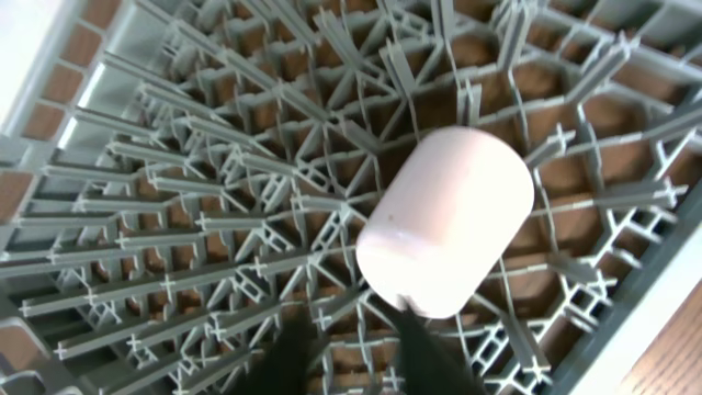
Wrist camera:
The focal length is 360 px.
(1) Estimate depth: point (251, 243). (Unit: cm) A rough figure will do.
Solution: roughly 32 cm
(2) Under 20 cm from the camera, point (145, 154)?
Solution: no
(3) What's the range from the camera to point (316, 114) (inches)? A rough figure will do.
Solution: roughly 11 in
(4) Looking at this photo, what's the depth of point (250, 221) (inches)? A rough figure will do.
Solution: roughly 12 in
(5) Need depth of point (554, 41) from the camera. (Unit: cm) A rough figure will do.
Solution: roughly 26 cm
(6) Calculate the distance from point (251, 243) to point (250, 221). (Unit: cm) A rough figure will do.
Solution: roughly 3 cm
